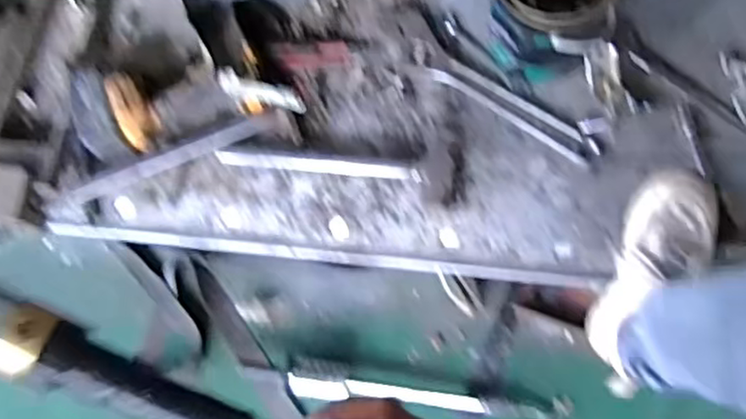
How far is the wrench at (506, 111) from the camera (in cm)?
93.4
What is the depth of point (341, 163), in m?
0.883
